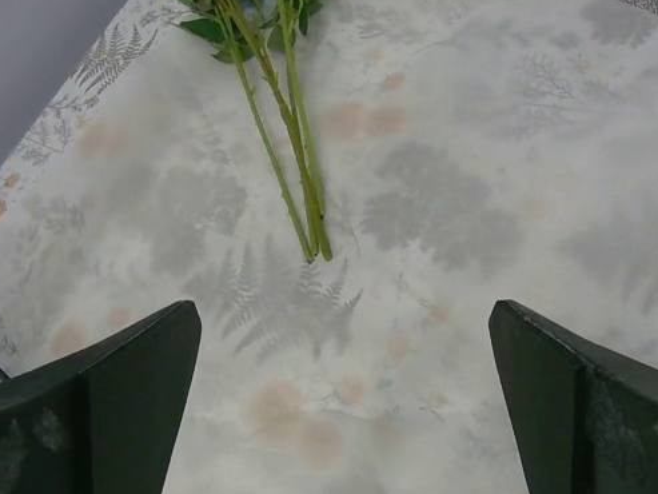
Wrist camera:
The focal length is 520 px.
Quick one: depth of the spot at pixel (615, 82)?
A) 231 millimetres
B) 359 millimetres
B
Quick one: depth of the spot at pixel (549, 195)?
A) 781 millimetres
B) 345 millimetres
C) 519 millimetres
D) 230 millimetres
B
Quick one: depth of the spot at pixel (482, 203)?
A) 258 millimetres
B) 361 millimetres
B
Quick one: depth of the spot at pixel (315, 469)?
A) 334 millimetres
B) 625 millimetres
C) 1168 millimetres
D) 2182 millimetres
A
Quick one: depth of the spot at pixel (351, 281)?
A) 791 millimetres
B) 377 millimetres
B
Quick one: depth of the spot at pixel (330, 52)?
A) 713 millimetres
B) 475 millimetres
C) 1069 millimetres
B
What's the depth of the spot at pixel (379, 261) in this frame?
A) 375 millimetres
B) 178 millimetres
A
